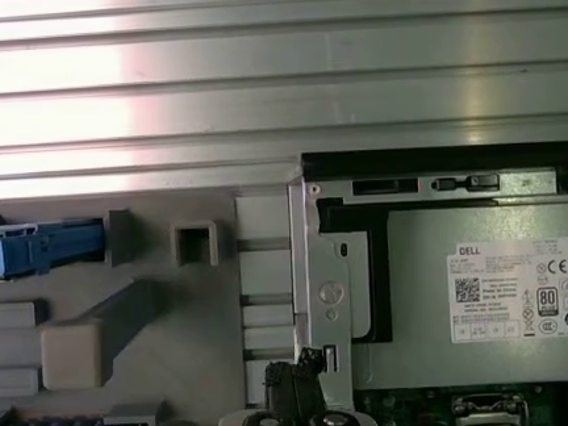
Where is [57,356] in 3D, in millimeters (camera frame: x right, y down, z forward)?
(-103, 65, 235)

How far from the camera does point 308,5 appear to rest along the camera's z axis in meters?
0.377

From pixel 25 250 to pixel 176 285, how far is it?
0.157 meters

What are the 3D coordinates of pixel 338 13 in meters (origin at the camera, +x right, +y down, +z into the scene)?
(0.040, -0.148, 0.378)

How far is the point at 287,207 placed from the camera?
15.00 inches

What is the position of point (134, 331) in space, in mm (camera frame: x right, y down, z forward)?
(-93, 74, 323)

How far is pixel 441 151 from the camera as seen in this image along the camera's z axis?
21.1 cm

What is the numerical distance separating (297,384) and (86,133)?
0.291 m

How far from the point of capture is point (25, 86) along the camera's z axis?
37.3 cm

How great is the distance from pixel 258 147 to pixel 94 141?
122 mm

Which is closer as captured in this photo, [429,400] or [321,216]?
[321,216]

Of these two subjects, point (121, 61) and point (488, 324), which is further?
point (121, 61)

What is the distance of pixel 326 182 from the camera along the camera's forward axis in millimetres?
213

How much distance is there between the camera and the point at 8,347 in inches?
14.45

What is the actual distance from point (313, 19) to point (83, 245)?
8.94 inches

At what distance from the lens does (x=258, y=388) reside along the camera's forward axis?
14.85 inches

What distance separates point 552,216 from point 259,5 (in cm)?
25.3

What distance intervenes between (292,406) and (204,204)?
25.1 cm

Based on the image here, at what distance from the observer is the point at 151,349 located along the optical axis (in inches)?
14.73

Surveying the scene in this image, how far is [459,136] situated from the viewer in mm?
384
